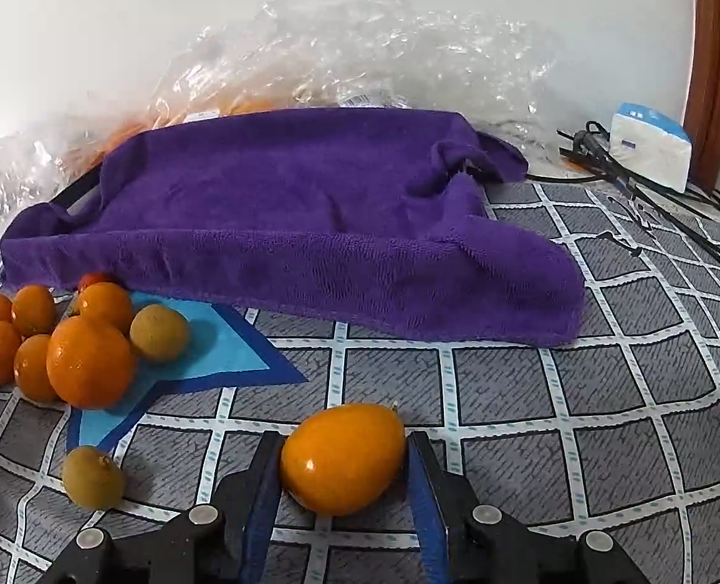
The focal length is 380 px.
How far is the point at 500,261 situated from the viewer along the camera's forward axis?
14.0 centimetres

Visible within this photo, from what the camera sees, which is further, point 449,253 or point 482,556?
point 449,253

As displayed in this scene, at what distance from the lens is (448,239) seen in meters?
0.141

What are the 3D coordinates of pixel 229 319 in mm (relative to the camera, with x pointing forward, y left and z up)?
(170, 60, -12)

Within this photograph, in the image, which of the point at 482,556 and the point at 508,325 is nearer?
the point at 482,556

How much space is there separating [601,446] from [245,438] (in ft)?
0.423

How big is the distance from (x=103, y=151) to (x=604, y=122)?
61.1 centimetres

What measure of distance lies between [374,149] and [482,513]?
27.5 cm

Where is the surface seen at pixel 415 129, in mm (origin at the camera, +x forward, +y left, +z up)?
(285, -44, 130)

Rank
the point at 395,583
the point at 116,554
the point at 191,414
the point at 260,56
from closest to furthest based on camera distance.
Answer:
the point at 116,554 → the point at 395,583 → the point at 191,414 → the point at 260,56

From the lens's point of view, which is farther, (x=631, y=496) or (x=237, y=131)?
(x=237, y=131)

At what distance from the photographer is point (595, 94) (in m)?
0.382

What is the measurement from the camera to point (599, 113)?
0.395 meters

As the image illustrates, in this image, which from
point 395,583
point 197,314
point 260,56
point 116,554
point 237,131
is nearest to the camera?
point 116,554

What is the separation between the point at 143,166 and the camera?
13.00 inches

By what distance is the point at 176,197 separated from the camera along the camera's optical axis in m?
0.268

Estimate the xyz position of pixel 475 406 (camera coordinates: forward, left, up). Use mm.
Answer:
(129, -42, -40)

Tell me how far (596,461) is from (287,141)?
317 mm

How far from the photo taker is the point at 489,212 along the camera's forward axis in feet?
0.750

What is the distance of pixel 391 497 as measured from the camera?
0.346 ft

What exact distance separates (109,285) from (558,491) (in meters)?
0.209

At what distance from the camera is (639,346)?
0.138 m

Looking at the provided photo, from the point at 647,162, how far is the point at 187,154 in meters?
0.444
